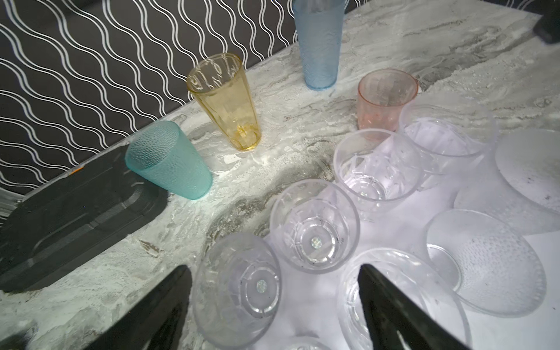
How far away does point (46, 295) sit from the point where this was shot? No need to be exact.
31 cm

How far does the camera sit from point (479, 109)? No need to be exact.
30 cm

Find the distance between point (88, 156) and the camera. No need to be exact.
51 cm

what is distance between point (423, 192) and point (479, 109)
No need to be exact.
17 cm

